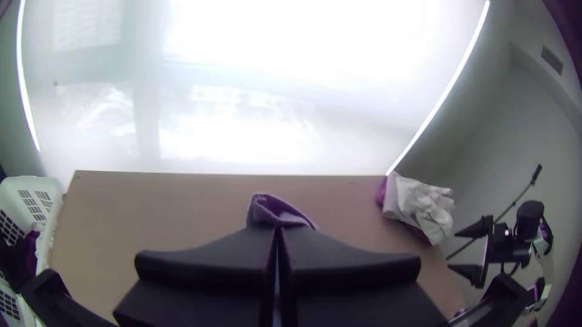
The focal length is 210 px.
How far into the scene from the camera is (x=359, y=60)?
2.094 ft

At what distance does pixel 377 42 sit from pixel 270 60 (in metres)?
0.397

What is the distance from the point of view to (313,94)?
0.714m

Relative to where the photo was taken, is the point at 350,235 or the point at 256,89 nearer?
the point at 350,235

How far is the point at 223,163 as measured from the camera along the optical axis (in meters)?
0.854

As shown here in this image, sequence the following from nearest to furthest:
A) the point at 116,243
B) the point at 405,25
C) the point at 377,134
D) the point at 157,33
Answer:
the point at 116,243
the point at 157,33
the point at 405,25
the point at 377,134

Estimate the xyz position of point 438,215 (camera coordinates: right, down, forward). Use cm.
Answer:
(55.4, 16.3, 54.3)

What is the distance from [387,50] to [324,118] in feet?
1.252

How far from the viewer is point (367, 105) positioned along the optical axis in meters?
0.795

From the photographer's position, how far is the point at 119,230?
342 millimetres

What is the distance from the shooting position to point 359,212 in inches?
24.02

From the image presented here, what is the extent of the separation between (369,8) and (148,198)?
852 mm

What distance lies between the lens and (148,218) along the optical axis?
15.40 inches

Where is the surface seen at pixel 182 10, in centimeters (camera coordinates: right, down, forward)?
(-25.3, -42.2, 40.1)

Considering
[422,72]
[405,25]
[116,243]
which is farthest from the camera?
[422,72]

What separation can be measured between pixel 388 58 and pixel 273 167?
676mm

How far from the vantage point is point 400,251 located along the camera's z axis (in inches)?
21.15

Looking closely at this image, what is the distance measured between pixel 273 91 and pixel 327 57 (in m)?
0.217

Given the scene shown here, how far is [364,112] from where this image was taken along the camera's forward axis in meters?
0.822

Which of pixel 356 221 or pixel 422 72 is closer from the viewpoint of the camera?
pixel 356 221

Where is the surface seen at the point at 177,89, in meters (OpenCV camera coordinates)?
(-0.315, -0.247, 0.580)

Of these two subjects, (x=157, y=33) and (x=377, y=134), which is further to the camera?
(x=377, y=134)

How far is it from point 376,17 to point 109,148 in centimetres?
108.9
